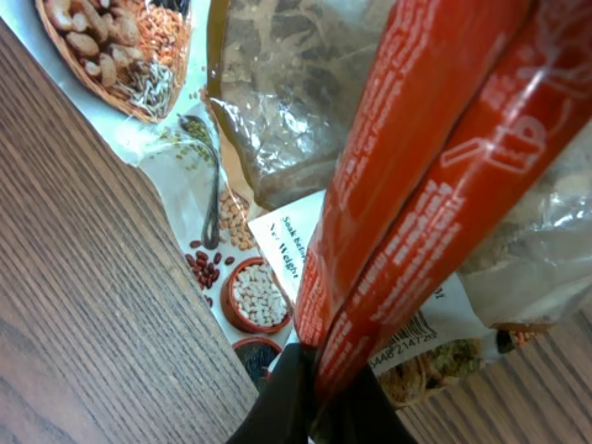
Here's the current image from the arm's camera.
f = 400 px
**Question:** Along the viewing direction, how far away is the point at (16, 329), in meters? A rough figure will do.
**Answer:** 0.15 m.

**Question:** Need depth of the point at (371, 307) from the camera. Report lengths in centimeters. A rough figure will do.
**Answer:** The point at (371, 307) sits about 7 cm away.

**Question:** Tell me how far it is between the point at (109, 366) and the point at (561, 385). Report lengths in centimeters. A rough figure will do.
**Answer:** My estimate is 14 cm.

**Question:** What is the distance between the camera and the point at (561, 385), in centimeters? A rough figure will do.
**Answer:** Approximately 10 cm.

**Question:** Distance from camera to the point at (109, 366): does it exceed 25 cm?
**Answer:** nope

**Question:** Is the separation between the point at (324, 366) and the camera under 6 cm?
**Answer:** nope

